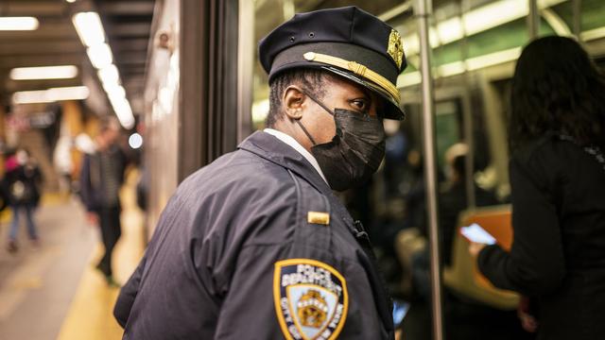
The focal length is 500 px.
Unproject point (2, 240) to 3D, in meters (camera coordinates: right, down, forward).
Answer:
(-4.88, 1.15, 8.08)

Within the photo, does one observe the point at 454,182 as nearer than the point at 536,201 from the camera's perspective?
No

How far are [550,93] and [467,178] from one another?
8.77ft

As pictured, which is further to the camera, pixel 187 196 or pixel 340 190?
pixel 340 190

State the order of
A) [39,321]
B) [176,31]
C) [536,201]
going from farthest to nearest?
[39,321], [176,31], [536,201]

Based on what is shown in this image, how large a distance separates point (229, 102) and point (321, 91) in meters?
0.75

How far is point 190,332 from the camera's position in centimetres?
88

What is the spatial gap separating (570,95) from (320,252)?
126cm

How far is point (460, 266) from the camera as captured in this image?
417 centimetres

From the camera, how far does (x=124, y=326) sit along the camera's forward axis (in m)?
1.21

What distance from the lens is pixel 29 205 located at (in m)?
7.62

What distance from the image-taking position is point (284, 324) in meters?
0.78

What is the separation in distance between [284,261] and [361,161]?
1.39 ft

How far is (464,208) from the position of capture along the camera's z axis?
4.50m

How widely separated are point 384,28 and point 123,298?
0.88 meters

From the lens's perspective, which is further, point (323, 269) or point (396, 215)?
point (396, 215)

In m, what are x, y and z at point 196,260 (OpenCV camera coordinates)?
(-0.19, 0.16, 0.88)

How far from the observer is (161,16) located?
296 centimetres

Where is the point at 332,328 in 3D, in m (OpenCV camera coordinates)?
(0.05, 0.26, 0.80)

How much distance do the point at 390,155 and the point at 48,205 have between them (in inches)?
430

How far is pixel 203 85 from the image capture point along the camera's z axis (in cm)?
175

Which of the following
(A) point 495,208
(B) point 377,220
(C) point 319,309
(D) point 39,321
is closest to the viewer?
(C) point 319,309

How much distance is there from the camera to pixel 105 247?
590 centimetres
